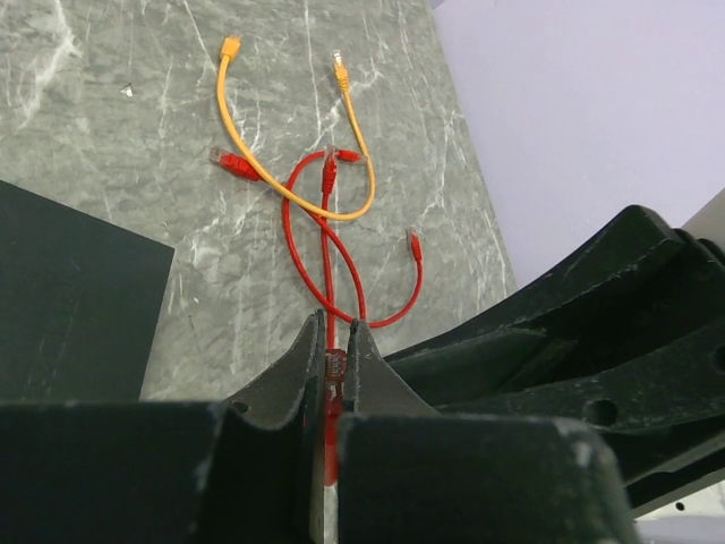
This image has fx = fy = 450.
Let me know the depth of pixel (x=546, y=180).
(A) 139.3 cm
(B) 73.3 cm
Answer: B
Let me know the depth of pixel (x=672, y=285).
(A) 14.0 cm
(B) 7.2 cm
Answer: A
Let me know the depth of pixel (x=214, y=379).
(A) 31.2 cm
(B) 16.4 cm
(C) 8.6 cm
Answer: A
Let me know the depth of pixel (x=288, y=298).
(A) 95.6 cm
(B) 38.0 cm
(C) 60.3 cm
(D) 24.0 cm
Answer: B
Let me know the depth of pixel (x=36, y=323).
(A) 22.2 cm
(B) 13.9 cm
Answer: A
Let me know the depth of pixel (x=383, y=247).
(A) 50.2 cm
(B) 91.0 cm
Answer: A
